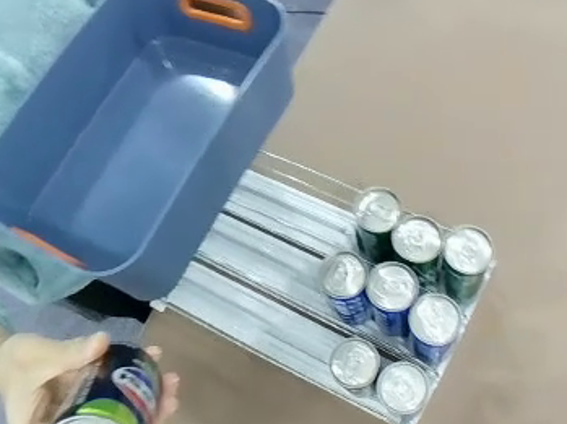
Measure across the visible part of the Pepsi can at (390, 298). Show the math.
Actual size ~ 4.5 cm
Edge pixels: (368, 293), (412, 304)
Size in the image = sqrt((412 - 368)**2 + (304 - 293)**2) = 45 px
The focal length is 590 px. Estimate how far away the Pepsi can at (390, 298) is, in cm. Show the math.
Depth = focal length * actual size / size in the image = 590 * 4.5 / 45 = 59.0 cm
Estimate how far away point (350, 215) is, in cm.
75.5
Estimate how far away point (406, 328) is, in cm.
64.3
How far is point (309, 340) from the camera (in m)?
0.72
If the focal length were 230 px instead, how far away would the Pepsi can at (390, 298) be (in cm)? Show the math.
Depth = focal length * actual size / size in the image = 230 * 4.5 / 45 = 23.0 cm
